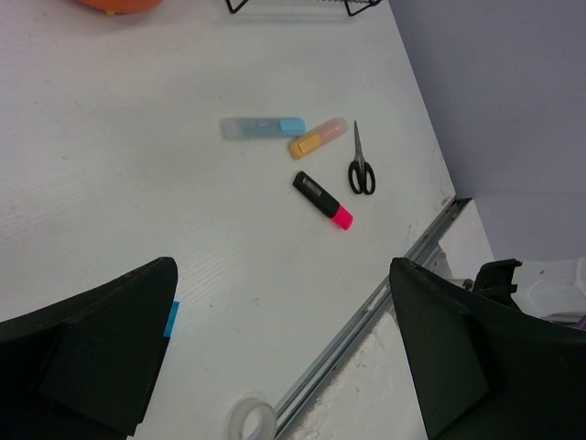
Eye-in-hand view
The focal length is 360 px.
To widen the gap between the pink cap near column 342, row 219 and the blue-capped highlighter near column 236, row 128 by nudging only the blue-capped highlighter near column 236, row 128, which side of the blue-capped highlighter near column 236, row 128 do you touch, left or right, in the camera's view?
right
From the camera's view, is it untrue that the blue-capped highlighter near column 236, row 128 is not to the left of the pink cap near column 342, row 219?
yes
